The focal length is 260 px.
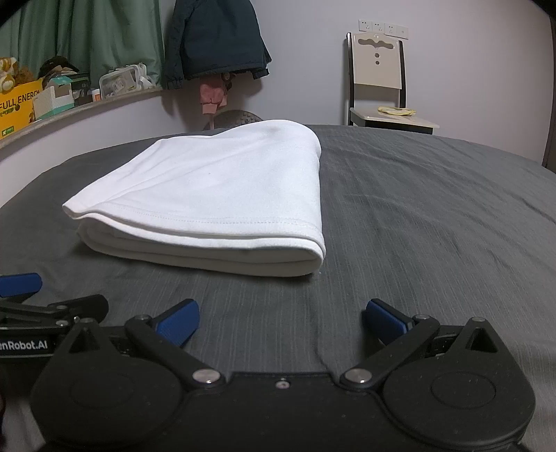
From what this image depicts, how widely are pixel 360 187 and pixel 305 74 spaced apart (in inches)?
59.56

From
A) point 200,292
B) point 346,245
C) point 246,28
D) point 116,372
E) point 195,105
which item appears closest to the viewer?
point 116,372

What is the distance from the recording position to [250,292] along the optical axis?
0.149 meters

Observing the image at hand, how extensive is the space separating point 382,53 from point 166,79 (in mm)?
1294

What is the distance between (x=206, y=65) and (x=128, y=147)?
2.679 feet

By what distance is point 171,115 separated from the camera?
128.0 cm

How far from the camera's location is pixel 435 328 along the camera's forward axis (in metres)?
0.078

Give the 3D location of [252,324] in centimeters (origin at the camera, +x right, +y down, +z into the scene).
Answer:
(-1.6, 4.5, 13.4)

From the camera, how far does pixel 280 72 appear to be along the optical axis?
139.7 cm

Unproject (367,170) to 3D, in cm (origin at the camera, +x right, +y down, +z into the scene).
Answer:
(11.0, -9.1, 31.4)

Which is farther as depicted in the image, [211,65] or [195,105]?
[195,105]

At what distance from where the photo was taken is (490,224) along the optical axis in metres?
0.210

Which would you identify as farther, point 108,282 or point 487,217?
point 487,217

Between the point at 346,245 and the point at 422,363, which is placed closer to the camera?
the point at 422,363

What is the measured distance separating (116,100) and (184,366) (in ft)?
3.609

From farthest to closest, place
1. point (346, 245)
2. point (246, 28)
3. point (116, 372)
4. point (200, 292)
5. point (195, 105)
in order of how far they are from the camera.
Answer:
point (195, 105)
point (246, 28)
point (346, 245)
point (200, 292)
point (116, 372)

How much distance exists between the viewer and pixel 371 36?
1.184 m

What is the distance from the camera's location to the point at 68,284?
152 mm

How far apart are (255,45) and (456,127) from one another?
1509 mm

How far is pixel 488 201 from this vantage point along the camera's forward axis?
0.253 m

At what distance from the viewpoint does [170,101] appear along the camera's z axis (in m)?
1.231

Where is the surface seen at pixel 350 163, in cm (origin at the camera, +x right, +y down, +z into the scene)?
(9.3, -10.5, 33.4)

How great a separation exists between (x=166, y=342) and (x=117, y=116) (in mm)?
1088
